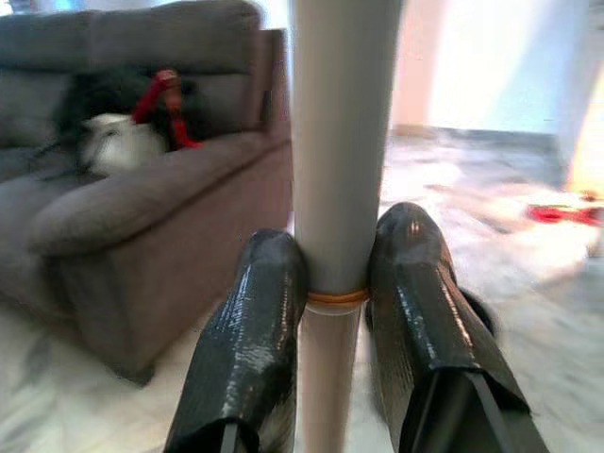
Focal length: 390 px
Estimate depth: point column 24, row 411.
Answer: Roughly 38.6in from the viewpoint.
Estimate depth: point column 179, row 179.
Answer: Roughly 38.0in from the viewpoint.
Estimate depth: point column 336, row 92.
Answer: Roughly 2.8in from the viewpoint.
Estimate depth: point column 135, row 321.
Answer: Roughly 36.8in from the viewpoint.
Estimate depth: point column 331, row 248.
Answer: Roughly 3.5in from the viewpoint.
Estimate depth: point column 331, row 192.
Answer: Roughly 3.3in from the viewpoint.
